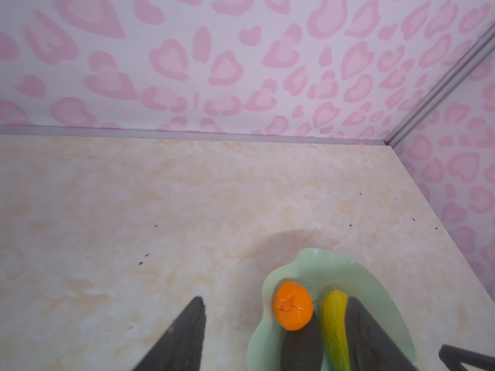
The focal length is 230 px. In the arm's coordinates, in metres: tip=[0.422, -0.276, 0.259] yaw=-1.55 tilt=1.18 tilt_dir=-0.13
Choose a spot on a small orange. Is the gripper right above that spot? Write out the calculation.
Small orange: at (294, 307)
Going straight down, the gripper lands at: (198, 359)
Error right in the picture: about 0.095 m
Error up in the picture: about 0.045 m
Picture right, in the arm's axes = (cos(yaw), sin(yaw)) = (cos(-1.55), sin(-1.55)) = (0.021, -1.000)
Picture up, in the arm's axes = (-sin(yaw), cos(yaw)) = (1.000, 0.021)
Move = error right * picture right + error up * picture up = 0.095 * (0.021, -1.000) + 0.045 * (1.000, 0.021) = (0.047, -0.094) m
Target = tip + move = (0.422, -0.276) + (0.047, -0.094) = (0.469, -0.370) m
Length of the move = sqrt(0.047^2 + (-0.094)^2) = 0.105 m
Lined up (within 0.02 m)? 0.105 >= 0.02, so no
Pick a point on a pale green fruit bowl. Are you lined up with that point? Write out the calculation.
Pale green fruit bowl: at (324, 271)
Going straight down, the gripper lands at: (198, 359)
Error right in the picture: about 0.158 m
Error up in the picture: about 0.099 m
Picture right, in the arm's axes = (cos(yaw), sin(yaw)) = (cos(-1.55), sin(-1.55)) = (0.021, -1.000)
Picture up, in the arm's axes = (-sin(yaw), cos(yaw)) = (1.000, 0.021)
Move = error right * picture right + error up * picture up = 0.158 * (0.021, -1.000) + 0.099 * (1.000, 0.021) = (0.102, -0.156) m
Target = tip + move = (0.422, -0.276) + (0.102, -0.156) = (0.524, -0.432) m
Length of the move = sqrt(0.102^2 + (-0.156)^2) = 0.186 m
Lined up (within 0.02 m)? 0.186 >= 0.02, so no
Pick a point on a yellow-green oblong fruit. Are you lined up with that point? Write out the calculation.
Yellow-green oblong fruit: at (333, 305)
Going straight down, the gripper lands at: (198, 359)
Error right in the picture: about 0.165 m
Error up in the picture: about 0.055 m
Picture right, in the arm's axes = (cos(yaw), sin(yaw)) = (cos(-1.55), sin(-1.55)) = (0.021, -1.000)
Picture up, in the arm's axes = (-sin(yaw), cos(yaw)) = (1.000, 0.021)
Move = error right * picture right + error up * picture up = 0.165 * (0.021, -1.000) + 0.055 * (1.000, 0.021) = (0.058, -0.164) m
Target = tip + move = (0.422, -0.276) + (0.058, -0.164) = (0.480, -0.440) m
Length of the move = sqrt(0.058^2 + (-0.164)^2) = 0.174 m
Lined up (within 0.02 m)? 0.174 >= 0.02, so no
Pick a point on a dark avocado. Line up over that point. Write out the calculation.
Dark avocado: at (303, 341)
Going straight down, the gripper lands at: (198, 359)
Error right in the picture: about 0.113 m
Error up in the picture: about 0.015 m
Picture right, in the arm's axes = (cos(yaw), sin(yaw)) = (cos(-1.55), sin(-1.55)) = (0.021, -1.000)
Picture up, in the arm's axes = (-sin(yaw), cos(yaw)) = (1.000, 0.021)
Move = error right * picture right + error up * picture up = 0.113 * (0.021, -1.000) + 0.015 * (1.000, 0.021) = (0.017, -0.113) m
Target = tip + move = (0.422, -0.276) + (0.017, -0.113) = (0.439, -0.389) m
Length of the move = sqrt(0.017^2 + (-0.113)^2) = 0.114 m
Lined up before the move (within 0.02 m)? 0.114 >= 0.02, so no
